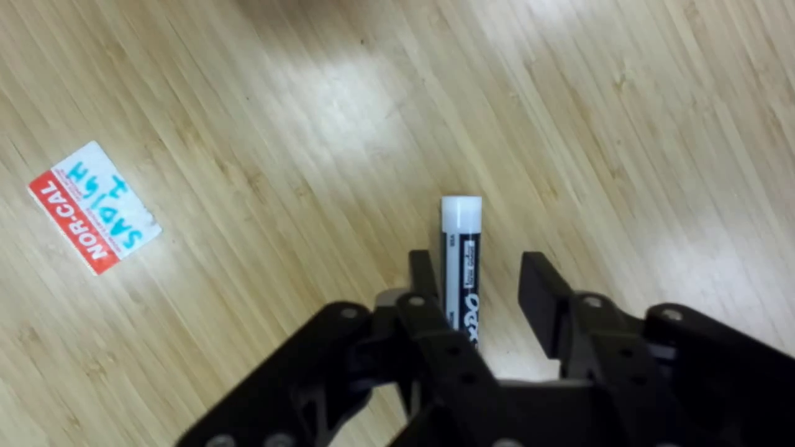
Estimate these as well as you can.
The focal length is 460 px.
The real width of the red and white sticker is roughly 0.051 m.
